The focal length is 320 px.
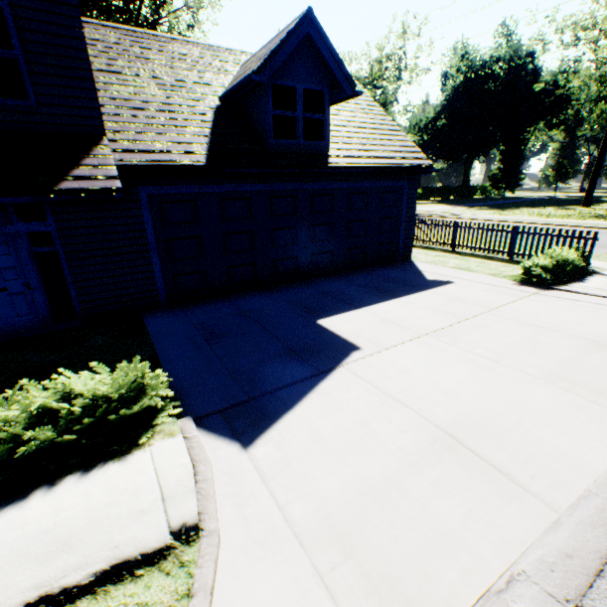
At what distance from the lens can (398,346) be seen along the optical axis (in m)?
6.05

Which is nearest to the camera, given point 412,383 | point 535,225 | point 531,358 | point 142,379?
point 142,379

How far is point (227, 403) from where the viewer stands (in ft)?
14.9

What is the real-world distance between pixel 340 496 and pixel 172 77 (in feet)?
37.9

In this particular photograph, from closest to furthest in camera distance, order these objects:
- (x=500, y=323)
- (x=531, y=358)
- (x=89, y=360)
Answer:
(x=531, y=358), (x=89, y=360), (x=500, y=323)

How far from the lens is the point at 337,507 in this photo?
2.97m

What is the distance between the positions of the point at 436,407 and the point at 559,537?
1707 millimetres

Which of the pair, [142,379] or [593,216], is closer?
[142,379]

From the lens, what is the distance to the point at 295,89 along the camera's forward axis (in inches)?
357

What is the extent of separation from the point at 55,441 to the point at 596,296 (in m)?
11.4

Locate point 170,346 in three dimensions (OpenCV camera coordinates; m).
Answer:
(-2.64, 0.85, 6.30)

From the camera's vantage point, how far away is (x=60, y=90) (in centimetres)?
624

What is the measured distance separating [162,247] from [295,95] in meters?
5.71

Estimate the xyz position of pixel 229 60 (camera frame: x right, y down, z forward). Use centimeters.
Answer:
(-263, -870, 1144)

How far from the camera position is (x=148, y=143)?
296 inches

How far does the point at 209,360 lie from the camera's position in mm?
5735

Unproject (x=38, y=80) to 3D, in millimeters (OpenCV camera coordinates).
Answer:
(-5025, -4216, 6048)

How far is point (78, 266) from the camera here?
717cm

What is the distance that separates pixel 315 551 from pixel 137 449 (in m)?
2.31

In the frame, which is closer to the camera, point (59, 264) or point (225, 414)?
point (225, 414)

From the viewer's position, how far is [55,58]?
6081 mm

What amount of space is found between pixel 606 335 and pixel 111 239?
10.5 meters

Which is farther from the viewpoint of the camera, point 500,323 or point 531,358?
point 500,323
